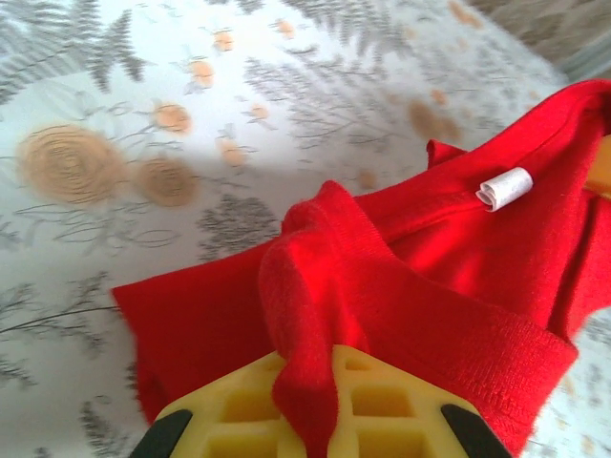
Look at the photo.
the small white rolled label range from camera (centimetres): 14.5
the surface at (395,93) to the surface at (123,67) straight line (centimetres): 23.2
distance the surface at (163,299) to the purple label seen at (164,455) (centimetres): Not in this picture
